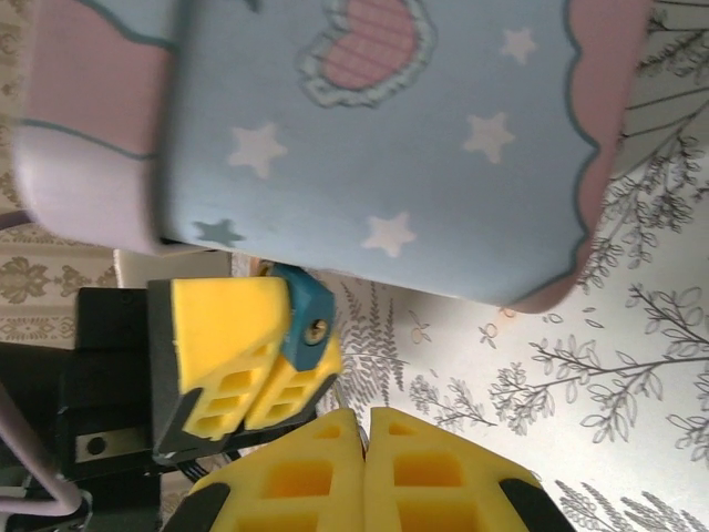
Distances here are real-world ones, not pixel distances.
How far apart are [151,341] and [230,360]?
45 millimetres

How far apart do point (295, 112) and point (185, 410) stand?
105 millimetres

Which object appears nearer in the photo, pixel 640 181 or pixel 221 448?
pixel 640 181

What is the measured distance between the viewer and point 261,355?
12.5cm

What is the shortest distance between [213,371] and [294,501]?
0.223 ft

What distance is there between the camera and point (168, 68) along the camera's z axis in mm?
51

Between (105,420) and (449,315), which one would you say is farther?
(449,315)

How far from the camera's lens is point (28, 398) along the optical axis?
7.52 inches

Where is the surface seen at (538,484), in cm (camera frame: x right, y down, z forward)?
(2.6, 3.2, 6.2)

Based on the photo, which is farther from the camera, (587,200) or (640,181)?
(640,181)

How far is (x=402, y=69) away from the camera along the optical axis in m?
0.055

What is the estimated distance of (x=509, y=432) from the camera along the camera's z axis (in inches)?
6.29

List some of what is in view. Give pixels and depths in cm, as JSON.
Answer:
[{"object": "tiny teal squarish metal padlock", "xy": [301, 316], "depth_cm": 11.9}, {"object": "pastel blue-and-pink cartoon tin", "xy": [388, 143], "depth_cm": 5.6}]

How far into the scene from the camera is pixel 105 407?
156mm

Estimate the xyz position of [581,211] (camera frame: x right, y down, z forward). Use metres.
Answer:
(0.031, -0.008, 0.061)

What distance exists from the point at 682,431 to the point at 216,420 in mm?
135

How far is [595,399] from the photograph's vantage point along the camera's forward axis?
0.130 metres

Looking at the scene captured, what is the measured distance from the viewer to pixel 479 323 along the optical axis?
0.177m
